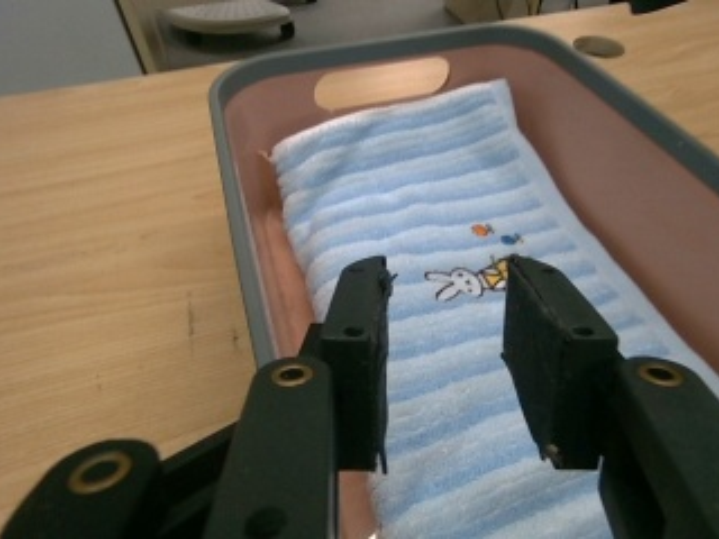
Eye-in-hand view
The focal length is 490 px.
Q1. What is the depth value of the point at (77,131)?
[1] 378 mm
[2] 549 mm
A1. 1

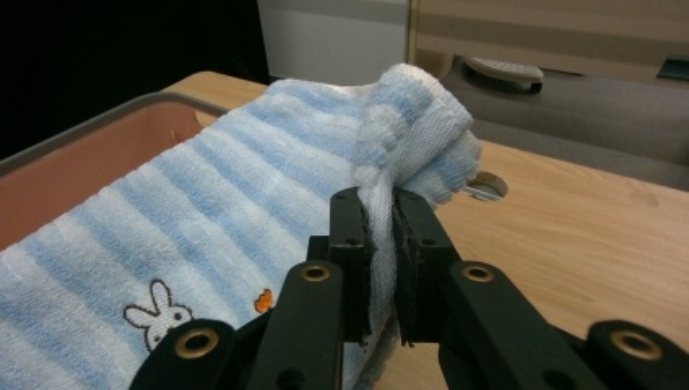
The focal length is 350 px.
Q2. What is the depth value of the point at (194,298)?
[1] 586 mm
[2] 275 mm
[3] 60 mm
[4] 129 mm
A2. 4

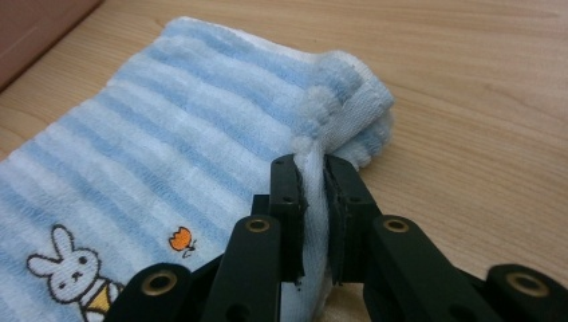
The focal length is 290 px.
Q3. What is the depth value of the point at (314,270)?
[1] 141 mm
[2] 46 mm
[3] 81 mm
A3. 3

